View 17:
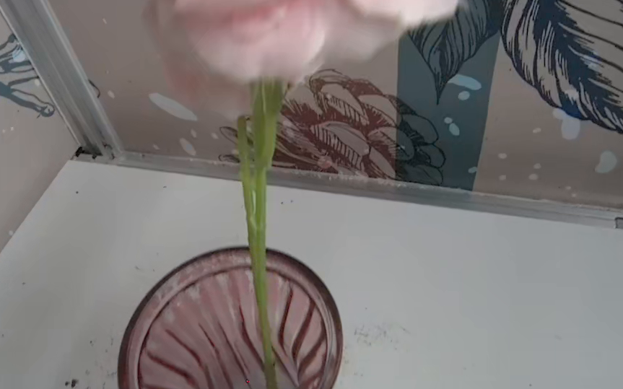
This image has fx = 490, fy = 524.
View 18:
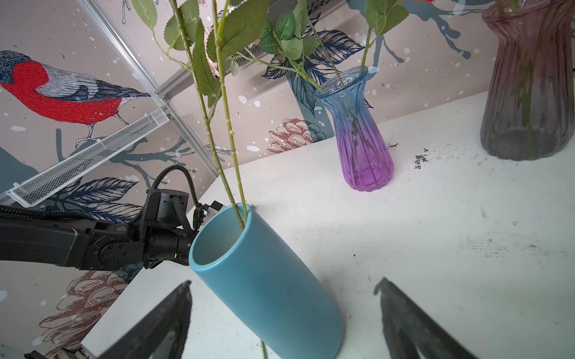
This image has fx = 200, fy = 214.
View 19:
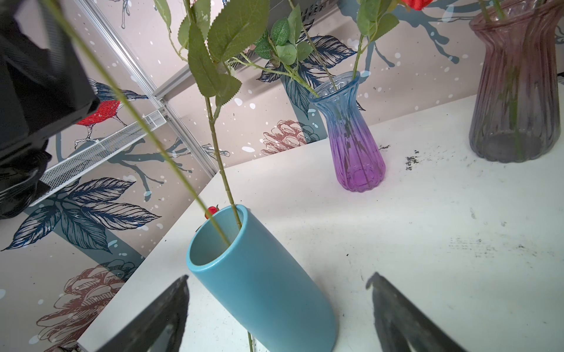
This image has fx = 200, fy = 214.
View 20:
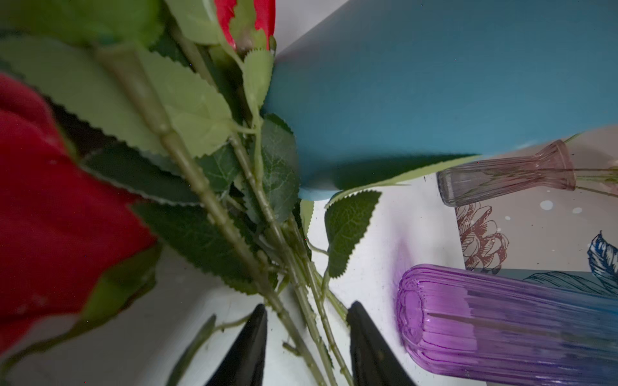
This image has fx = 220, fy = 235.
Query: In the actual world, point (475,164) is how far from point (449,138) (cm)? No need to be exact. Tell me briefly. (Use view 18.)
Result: The straight-line distance between point (475,164) and point (449,138) is 10 centimeters.
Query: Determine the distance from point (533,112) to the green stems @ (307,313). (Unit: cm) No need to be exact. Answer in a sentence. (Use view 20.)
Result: The actual distance between point (533,112) and the green stems @ (307,313) is close to 13 centimeters.
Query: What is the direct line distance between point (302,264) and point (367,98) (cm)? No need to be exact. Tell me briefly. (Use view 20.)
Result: Between point (302,264) and point (367,98), the distance is 8 centimeters.
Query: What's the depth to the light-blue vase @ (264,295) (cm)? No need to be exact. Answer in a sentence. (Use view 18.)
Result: The distance between the lens and the light-blue vase @ (264,295) is 18 centimeters.
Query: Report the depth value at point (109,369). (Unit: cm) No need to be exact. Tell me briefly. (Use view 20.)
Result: The range from the camera to point (109,369) is 8 centimeters.
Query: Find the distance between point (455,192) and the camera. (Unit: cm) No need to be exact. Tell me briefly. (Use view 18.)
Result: Point (455,192) sits 35 centimeters from the camera.
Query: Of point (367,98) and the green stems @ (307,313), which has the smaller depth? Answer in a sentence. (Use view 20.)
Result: Between the green stems @ (307,313) and point (367,98), the nearer to the camera turns out to be point (367,98).
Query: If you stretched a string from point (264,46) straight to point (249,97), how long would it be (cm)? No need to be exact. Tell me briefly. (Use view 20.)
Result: Point (264,46) and point (249,97) sit about 3 centimeters from each other.
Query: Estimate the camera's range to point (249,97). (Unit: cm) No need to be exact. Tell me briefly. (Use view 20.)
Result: Point (249,97) has a depth from the camera of 8 centimeters.
